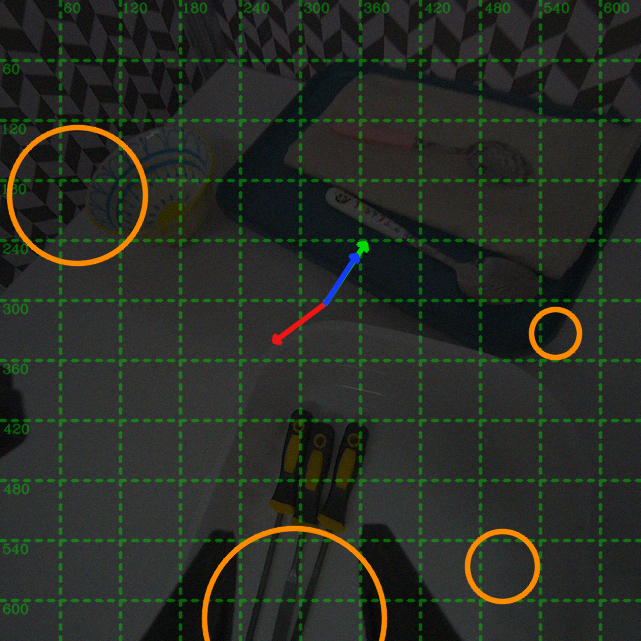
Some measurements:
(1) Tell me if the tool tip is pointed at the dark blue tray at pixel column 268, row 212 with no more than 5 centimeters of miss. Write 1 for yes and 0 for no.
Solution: 1
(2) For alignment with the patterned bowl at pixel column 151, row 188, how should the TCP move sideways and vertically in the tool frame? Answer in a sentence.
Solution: For a straight-on approach to the patterned bowl at pixel column 151, row 188, shift the end effector 13.8 centimeters left and 4.5 centimeters up.
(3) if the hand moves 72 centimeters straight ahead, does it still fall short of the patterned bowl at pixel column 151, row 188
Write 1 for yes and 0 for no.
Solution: 0
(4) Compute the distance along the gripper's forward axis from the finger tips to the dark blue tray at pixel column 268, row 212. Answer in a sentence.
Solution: In the pointing direction, the distance still to close between the jaws and the dark blue tray at pixel column 268, row 212 is 29.5 centimeters.
